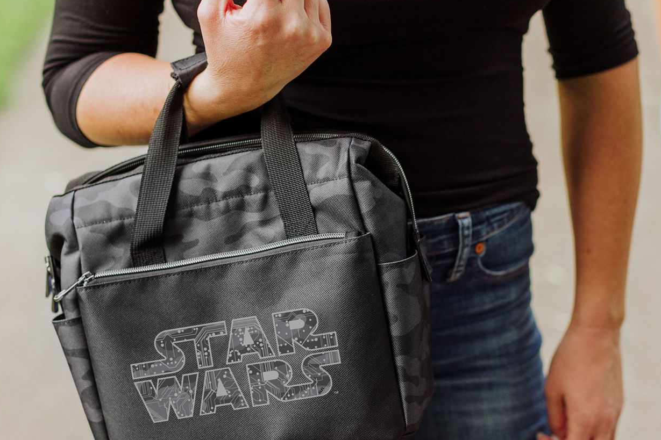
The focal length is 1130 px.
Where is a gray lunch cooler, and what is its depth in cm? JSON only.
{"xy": [239, 298], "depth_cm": 85.0}
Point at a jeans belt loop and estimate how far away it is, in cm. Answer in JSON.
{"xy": [462, 244], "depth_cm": 91.5}
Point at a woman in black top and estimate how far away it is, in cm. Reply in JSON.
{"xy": [457, 157], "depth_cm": 91.2}
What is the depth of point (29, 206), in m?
1.612
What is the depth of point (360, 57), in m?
0.881
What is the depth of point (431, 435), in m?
0.973
